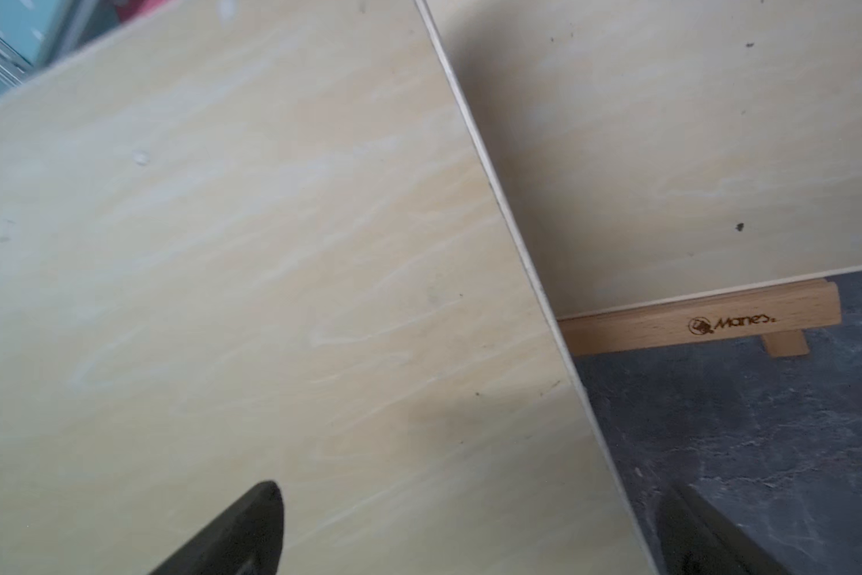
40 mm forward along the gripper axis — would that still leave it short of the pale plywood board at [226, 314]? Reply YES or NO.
YES
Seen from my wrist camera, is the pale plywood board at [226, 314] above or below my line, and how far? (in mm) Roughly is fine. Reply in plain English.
Relative to where the jaws point in the wrist view, the pale plywood board at [226, 314] is 18 mm up.
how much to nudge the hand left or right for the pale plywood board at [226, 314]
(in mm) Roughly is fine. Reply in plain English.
Lining my fingers up with the pale plywood board at [226, 314] takes a sideways move of 91 mm left.
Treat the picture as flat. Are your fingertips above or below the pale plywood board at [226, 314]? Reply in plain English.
The fingertips appear below the pale plywood board at [226, 314] in the picture.
